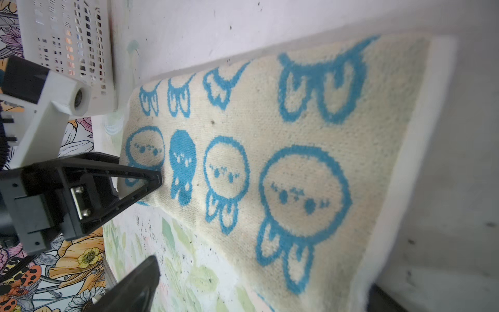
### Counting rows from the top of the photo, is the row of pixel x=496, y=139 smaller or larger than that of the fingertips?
smaller

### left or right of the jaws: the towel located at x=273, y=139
right

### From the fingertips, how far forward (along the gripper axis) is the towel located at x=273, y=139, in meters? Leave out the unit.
0.032

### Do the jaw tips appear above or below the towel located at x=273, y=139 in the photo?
below

